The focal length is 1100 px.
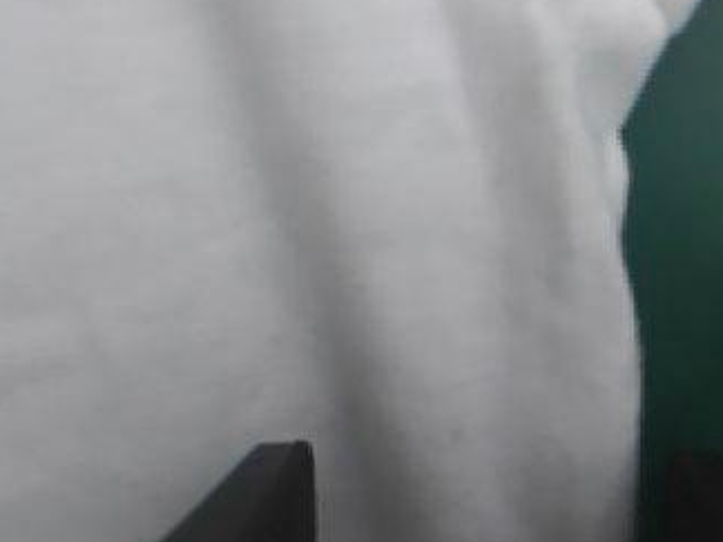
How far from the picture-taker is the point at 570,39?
11.5 cm

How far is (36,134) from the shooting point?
0.13 m

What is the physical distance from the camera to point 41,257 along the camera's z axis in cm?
13.2

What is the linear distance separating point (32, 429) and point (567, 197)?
6.9cm

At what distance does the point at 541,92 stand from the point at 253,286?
0.04 metres

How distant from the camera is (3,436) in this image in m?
0.14

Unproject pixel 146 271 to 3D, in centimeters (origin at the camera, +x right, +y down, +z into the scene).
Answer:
(-2.5, 0.0, 13.0)

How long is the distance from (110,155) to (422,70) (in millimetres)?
37

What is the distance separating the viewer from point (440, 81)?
0.394ft

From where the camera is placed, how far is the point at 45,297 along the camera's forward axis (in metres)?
0.13

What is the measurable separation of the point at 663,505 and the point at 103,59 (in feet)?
0.26

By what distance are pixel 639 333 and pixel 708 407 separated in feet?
0.04

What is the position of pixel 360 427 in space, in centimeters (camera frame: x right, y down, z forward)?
(0.0, 1.8, 13.2)

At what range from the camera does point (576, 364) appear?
126mm

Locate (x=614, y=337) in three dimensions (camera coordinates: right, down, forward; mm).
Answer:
(29, 8, 124)

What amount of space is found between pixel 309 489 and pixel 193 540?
0.02m

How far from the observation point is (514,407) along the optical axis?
0.13 metres

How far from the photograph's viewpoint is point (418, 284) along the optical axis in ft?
0.41
